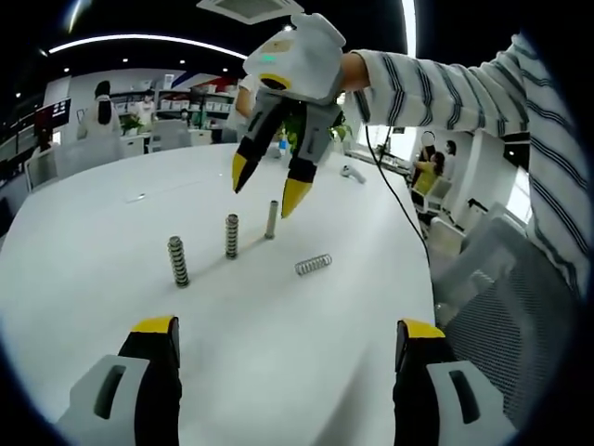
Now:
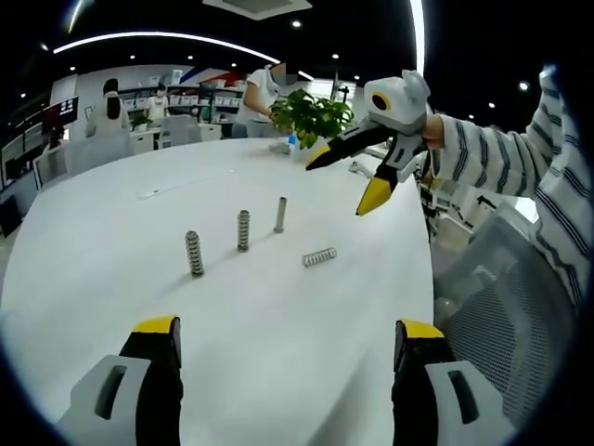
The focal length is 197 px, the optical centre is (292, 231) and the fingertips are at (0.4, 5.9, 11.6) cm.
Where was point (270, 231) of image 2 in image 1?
[261, 237]
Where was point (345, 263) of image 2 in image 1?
[340, 271]
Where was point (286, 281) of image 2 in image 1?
[279, 289]
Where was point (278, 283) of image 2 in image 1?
[270, 293]
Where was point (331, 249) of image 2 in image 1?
[326, 256]
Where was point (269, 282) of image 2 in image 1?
[260, 292]
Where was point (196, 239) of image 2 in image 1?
[180, 245]
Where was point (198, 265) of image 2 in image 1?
[182, 274]
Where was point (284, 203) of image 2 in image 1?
[275, 208]
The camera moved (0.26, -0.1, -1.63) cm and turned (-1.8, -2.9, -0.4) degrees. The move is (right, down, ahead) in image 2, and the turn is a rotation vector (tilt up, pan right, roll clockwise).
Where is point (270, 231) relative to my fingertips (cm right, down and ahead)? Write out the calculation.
In image 1: (261, 237)
Lens distortion: small
With the camera's turn undone = (261, 237) rotated by (1.8, 2.9, 0.4) degrees = (271, 231)
Shift in x = 271 - 270 = 1 px, too small to triangulate
Depth ≈ 31.9 cm
Right of the camera = (x - centre x) * depth / focal length = (270 - 292) * 31.9 / 197 = -3.6 cm
Down from the camera = (y - centre y) * depth / focal length = (231 - 231) * 31.9 / 197 = 0.0 cm
From the fingertips = (right, down, depth) - fingertips = (-3.6, 0.0, 31.9) - (0.4, 5.9, 11.6) = (-4.0, -5.9, 20.3) cm
Between the fingers? no
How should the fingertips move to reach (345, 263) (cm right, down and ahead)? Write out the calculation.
In image 1: (340, 271)
Lens distortion: small
With the camera's turn undone = (340, 271) rotated by (1.8, 2.9, 0.4) degrees = (350, 265)
Shift in x = 350 - 345 = 5 px, too small to triangulate
Depth ≈ 27.8 cm
Right of the camera ≈ 7.8 cm
Down from the camera ≈ 4.7 cm
From the fingertips = (right, down, depth) - fingertips = (7.8, 4.7, 27.8) - (0.4, 5.9, 11.6) = (7.4, -1.2, 16.2) cm
Between the fingers? no
